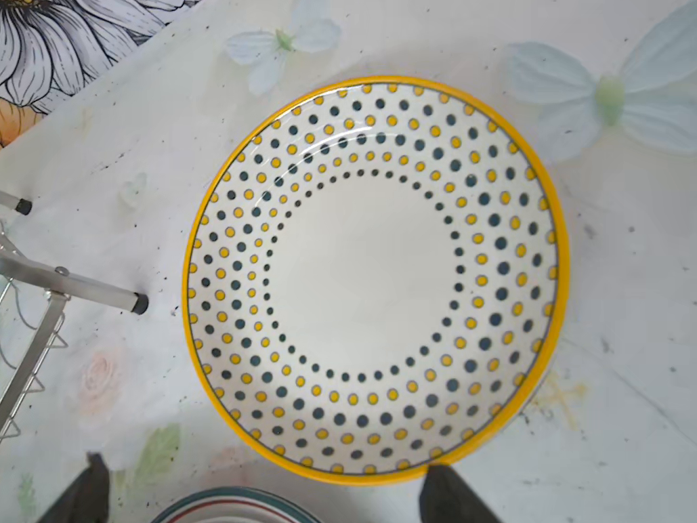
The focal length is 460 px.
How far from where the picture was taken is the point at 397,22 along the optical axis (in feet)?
1.156

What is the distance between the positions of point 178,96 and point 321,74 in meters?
0.153

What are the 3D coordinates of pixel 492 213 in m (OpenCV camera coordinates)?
(0.072, -0.024, 0.253)

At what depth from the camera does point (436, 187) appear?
27.6cm

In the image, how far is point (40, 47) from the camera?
0.434m

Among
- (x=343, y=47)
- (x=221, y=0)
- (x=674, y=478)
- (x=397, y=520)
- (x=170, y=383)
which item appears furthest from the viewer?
(x=221, y=0)

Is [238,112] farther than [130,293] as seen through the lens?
Yes

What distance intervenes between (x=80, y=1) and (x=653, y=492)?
560mm

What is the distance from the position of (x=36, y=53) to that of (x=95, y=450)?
39.3 cm

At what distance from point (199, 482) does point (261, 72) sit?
0.309 metres

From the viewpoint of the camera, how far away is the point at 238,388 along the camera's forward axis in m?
0.260

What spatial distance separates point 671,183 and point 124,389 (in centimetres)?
37.9

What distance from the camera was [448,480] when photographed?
93 mm

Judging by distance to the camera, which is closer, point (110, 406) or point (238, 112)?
point (110, 406)

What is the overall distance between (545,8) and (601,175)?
11.6cm

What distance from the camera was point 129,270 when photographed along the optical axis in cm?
38.1

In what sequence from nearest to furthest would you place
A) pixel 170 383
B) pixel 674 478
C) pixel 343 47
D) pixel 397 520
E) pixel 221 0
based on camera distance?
pixel 674 478
pixel 397 520
pixel 170 383
pixel 343 47
pixel 221 0

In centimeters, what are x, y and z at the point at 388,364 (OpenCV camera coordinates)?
(1.9, 5.1, 26.0)

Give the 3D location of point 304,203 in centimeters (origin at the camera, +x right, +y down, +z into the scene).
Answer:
(-3.2, -3.7, 30.4)

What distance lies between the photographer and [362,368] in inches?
10.37

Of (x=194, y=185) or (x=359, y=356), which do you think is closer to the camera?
(x=359, y=356)

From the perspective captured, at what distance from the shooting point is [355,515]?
0.274 metres

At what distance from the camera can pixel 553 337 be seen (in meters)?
0.217
